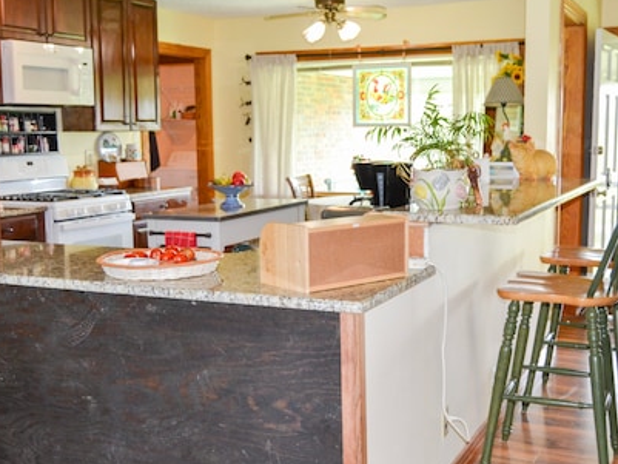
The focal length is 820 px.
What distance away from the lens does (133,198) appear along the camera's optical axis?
19.4ft

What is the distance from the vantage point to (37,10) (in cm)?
539

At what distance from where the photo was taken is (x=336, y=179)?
25.1 feet

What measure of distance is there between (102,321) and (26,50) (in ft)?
10.8

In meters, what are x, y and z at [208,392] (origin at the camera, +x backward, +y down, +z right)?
(-2.28, 0.44, -0.28)

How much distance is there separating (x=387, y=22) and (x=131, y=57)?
7.11ft

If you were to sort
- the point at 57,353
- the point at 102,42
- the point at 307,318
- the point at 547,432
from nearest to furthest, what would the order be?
the point at 307,318 → the point at 57,353 → the point at 547,432 → the point at 102,42

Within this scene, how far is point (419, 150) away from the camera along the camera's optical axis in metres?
2.76

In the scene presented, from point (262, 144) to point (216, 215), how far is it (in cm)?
252

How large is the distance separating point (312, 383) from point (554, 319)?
1945mm

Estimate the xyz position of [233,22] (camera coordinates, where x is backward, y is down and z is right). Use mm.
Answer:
(-7482, -1899, -683)

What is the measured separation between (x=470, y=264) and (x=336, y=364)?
113cm

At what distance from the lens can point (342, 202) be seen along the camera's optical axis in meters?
6.23

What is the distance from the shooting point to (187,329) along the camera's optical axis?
2.27m

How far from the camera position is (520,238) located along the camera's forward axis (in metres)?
3.92

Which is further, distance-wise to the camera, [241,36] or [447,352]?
[241,36]

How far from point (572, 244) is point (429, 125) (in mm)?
3138

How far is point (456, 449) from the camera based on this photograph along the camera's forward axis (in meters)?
3.01

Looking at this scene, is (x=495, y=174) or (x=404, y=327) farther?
(x=495, y=174)

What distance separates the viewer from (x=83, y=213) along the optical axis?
5279 mm

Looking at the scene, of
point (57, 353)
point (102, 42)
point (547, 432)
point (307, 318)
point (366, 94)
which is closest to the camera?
point (307, 318)

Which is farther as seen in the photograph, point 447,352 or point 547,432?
point 547,432

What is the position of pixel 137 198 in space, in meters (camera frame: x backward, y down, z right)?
(-5.95, -0.24, -1.23)
